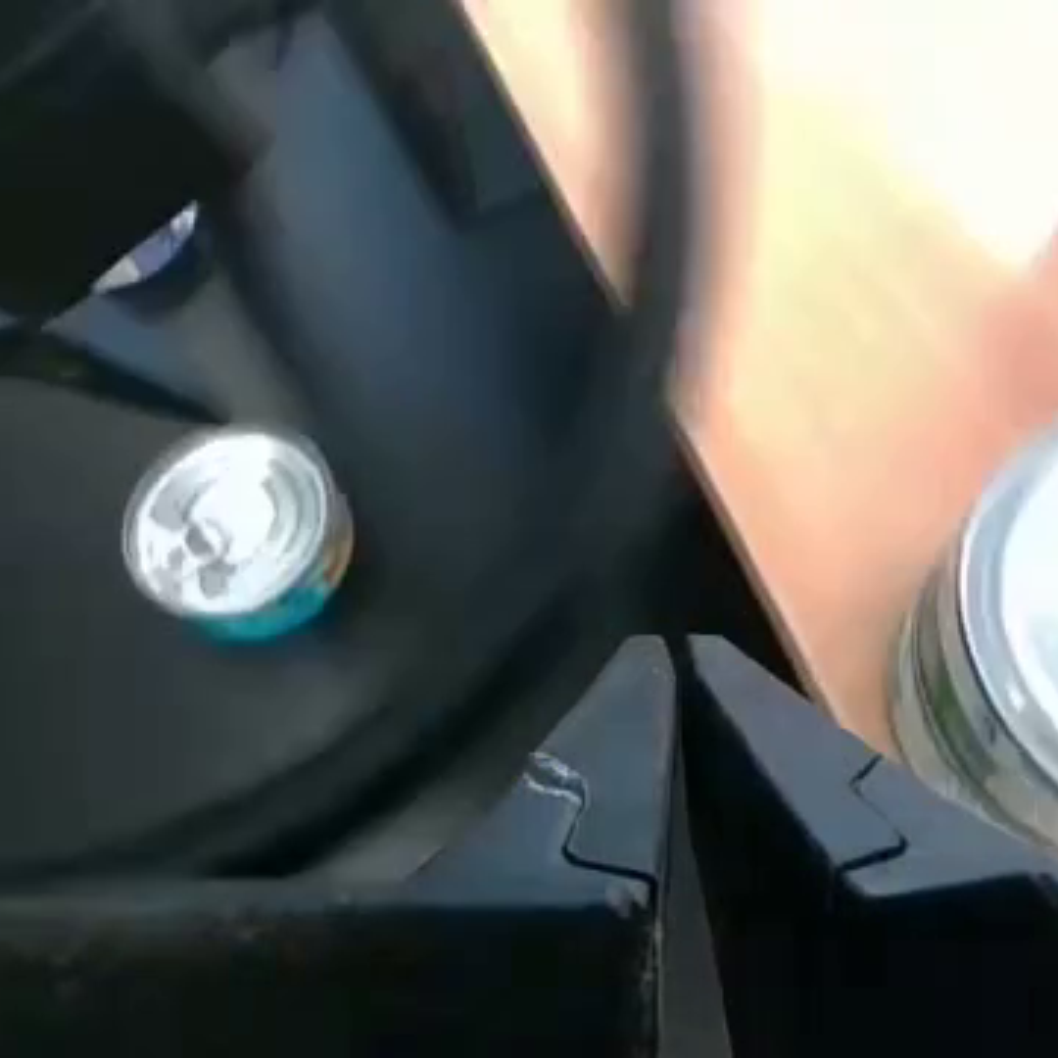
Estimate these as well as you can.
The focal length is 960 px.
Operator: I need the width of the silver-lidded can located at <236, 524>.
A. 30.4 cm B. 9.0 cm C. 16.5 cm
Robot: B. 9.0 cm
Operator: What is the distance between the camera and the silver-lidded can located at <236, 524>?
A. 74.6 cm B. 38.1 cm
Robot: B. 38.1 cm
